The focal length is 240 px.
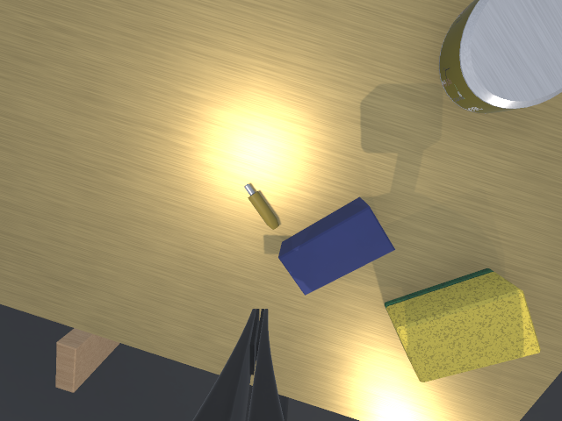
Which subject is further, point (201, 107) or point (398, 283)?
point (398, 283)

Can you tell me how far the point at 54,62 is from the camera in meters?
0.219

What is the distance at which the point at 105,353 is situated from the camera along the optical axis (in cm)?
124.9

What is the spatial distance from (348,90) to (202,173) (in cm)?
15.2

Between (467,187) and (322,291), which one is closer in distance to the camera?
(467,187)

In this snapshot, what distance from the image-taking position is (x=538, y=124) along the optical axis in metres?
0.195

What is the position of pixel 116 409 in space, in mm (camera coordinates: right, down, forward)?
(-1185, 1432, 1718)

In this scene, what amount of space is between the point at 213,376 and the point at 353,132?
6.000 feet

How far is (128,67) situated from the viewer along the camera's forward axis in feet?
0.702

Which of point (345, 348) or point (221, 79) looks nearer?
point (221, 79)

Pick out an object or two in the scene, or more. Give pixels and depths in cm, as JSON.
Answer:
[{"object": "can", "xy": [503, 54], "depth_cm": 15.6}, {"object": "plug", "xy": [262, 208], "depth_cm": 22.4}, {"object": "block", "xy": [335, 246], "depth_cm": 20.0}, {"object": "sponge", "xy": [464, 324], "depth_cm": 20.7}]

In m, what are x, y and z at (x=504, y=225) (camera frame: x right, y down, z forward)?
(0.205, 0.014, 0.219)

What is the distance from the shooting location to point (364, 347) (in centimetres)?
26.9

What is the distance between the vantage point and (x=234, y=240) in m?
0.249

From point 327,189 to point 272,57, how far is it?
0.123 metres

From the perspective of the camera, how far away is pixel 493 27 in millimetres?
153

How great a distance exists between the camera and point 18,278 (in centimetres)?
29.0

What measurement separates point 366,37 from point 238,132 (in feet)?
0.425
